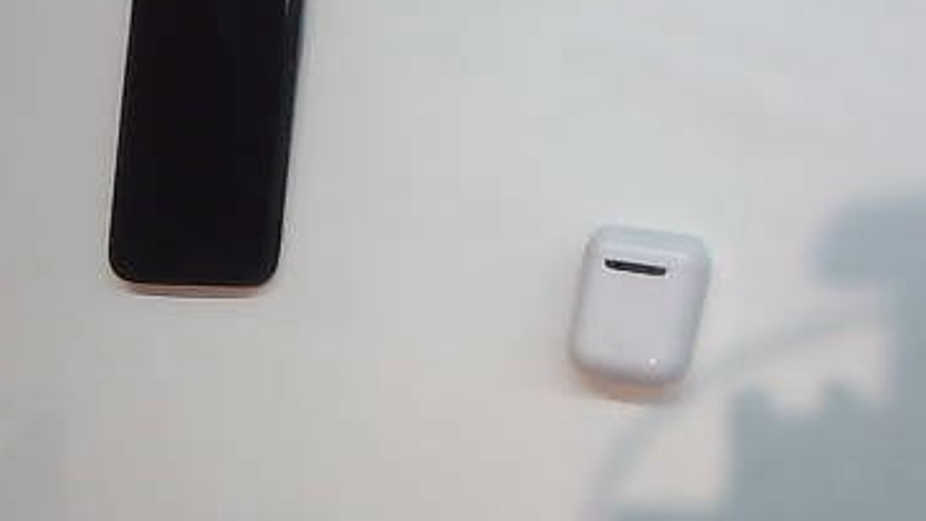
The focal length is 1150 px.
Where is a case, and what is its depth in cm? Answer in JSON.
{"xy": [638, 302], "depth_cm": 40.1}
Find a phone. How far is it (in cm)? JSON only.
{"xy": [211, 94], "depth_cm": 49.1}
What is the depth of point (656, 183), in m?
0.426
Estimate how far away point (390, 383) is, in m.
0.454
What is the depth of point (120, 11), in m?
0.528
